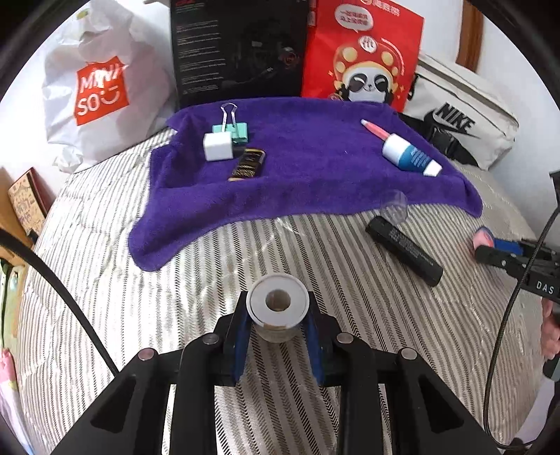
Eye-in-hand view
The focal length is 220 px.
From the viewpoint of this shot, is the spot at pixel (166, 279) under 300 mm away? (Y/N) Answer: Y
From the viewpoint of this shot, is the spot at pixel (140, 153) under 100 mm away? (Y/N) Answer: N
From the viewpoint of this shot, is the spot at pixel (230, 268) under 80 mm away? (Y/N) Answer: N
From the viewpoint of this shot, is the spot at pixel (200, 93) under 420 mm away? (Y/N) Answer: Y
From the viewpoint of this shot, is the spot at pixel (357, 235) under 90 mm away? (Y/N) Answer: N
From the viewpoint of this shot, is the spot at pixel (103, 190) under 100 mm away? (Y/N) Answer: N
